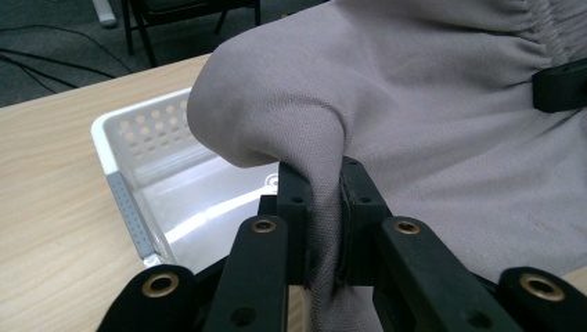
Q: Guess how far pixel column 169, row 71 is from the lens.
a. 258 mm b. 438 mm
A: b
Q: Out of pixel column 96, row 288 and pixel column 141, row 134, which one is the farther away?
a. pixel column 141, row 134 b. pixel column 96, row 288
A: a
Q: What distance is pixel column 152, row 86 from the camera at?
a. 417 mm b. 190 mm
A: a
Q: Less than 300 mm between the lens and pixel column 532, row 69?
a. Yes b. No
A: a
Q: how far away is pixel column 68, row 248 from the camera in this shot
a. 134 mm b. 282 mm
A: b
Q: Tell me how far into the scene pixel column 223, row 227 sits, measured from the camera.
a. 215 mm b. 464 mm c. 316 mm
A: c
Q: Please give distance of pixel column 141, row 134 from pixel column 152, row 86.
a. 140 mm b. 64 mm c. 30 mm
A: a
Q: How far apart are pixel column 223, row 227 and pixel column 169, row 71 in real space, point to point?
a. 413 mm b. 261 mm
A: b
